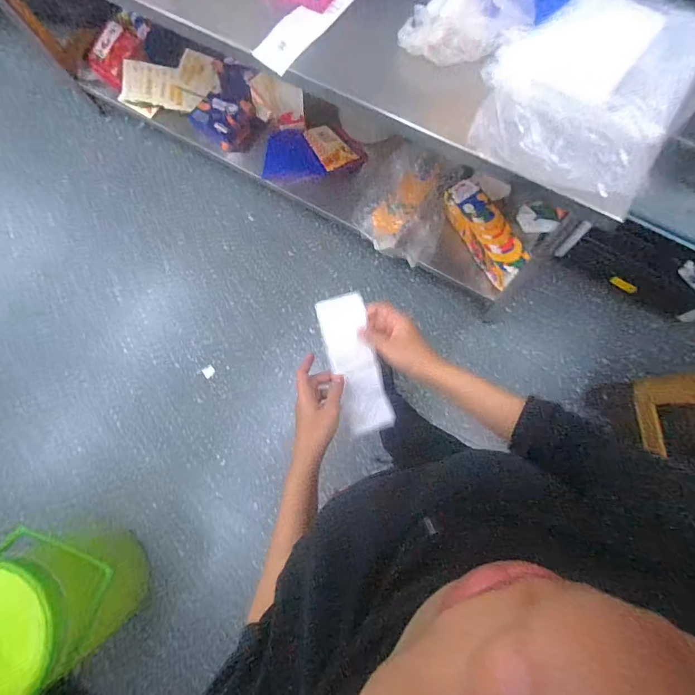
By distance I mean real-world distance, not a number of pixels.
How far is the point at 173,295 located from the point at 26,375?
2.071ft

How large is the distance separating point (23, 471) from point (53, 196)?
44.97 inches

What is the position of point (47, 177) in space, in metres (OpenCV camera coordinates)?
(-1.318, -0.749, 1.790)

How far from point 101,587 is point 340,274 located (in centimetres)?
119.8

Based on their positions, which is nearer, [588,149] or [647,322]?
[588,149]

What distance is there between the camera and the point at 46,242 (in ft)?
5.573

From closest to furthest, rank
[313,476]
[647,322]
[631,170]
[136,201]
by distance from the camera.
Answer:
[313,476], [631,170], [647,322], [136,201]

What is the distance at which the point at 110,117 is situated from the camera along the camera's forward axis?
175.3 centimetres

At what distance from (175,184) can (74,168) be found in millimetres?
500

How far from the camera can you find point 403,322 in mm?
535

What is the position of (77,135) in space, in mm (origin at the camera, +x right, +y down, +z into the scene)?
(-1189, -931, 1792)

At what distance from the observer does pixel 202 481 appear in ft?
4.706

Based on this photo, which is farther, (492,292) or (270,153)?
(270,153)

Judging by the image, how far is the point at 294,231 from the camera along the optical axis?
5.163ft

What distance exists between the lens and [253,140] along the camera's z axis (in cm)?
151.0

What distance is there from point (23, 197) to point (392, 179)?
165.9 centimetres

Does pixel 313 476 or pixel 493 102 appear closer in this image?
pixel 313 476

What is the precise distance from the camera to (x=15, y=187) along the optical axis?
1801mm

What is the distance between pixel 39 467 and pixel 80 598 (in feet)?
2.188

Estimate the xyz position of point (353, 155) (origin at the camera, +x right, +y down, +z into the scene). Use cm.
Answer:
(2.2, -66.5, 141.0)

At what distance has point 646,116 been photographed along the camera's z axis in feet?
2.169

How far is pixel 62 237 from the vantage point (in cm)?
170.0

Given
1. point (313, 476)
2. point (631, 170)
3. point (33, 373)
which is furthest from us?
point (33, 373)
